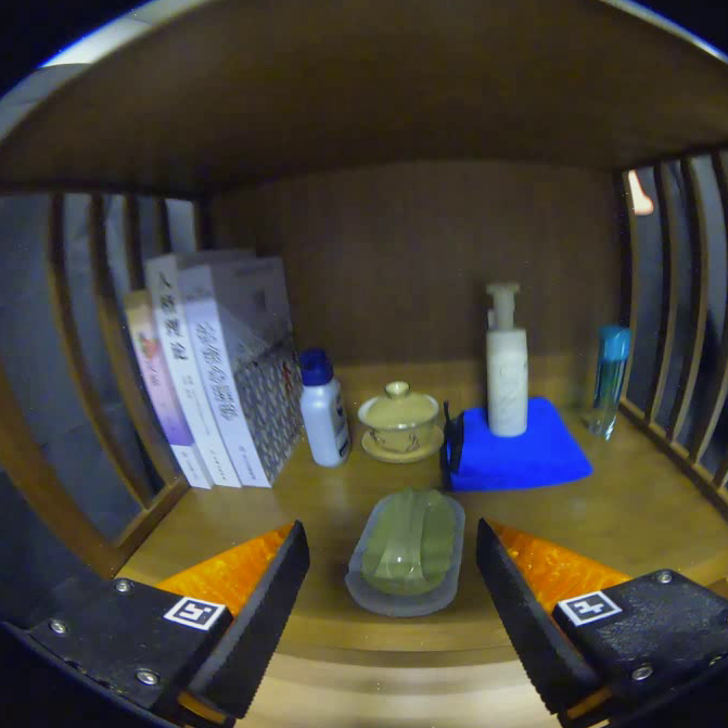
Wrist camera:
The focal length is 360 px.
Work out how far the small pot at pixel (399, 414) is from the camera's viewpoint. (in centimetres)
Depth: 34 centimetres.
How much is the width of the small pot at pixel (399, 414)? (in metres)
0.07 metres
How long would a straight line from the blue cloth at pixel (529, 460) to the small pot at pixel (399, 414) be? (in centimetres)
That's roughly 14 centimetres.
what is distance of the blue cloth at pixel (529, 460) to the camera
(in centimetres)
The depth is 31 centimetres.
